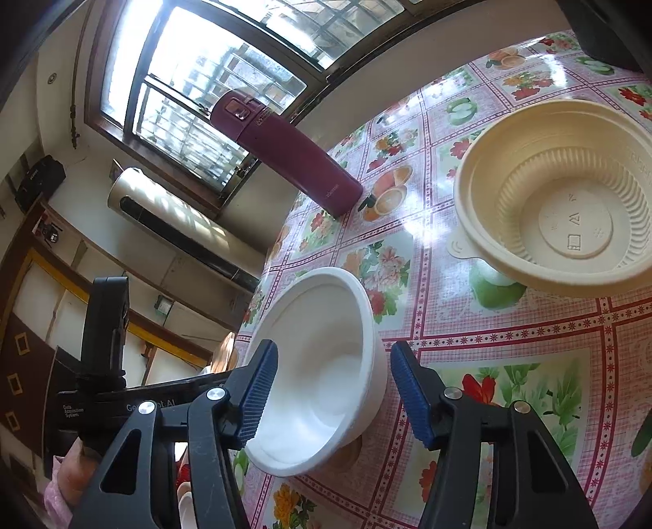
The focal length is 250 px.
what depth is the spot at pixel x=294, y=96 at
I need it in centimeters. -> ~108.7 cm
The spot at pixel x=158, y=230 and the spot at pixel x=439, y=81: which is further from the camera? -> The spot at pixel x=158, y=230
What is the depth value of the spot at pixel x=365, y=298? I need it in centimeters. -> ~12.8 cm
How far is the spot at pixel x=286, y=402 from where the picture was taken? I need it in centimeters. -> ~19.6 cm
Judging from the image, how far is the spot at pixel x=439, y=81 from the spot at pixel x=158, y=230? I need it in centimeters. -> ~186.2 cm
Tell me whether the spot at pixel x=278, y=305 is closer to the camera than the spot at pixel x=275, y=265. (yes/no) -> Yes
